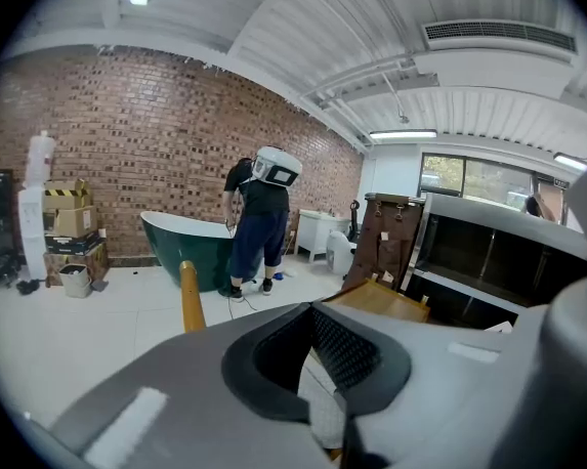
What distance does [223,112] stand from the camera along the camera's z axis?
1466 mm

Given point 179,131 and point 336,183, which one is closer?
point 179,131

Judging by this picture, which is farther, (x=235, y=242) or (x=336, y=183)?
(x=336, y=183)

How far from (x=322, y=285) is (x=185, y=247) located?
4.904 ft

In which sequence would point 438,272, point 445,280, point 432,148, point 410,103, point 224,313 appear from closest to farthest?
point 445,280
point 438,272
point 224,313
point 410,103
point 432,148

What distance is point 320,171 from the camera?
8.730ft

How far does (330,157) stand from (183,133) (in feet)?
7.888

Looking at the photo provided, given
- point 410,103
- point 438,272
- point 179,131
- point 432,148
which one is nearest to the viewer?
point 438,272

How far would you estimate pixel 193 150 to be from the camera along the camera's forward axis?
142.8 centimetres

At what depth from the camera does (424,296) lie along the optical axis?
45.0 centimetres

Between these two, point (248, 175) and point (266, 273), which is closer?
point (248, 175)

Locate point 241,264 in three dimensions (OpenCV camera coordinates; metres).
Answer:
(-0.417, 0.241, 1.201)

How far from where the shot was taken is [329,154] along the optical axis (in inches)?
105.30

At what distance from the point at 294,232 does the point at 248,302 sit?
61.48 inches

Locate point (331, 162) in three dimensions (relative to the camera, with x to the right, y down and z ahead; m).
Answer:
(0.723, -1.409, 2.769)

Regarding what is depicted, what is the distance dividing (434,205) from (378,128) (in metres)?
3.348

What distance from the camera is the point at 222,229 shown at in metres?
1.733

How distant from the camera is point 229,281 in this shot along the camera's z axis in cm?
140.2

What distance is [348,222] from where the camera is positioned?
279.1cm

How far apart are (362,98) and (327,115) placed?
695 mm

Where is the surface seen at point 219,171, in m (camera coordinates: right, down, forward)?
(-0.889, -0.743, 1.690)

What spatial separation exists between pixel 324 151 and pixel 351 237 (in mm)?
1656

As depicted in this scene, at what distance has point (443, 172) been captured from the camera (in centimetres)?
225.6
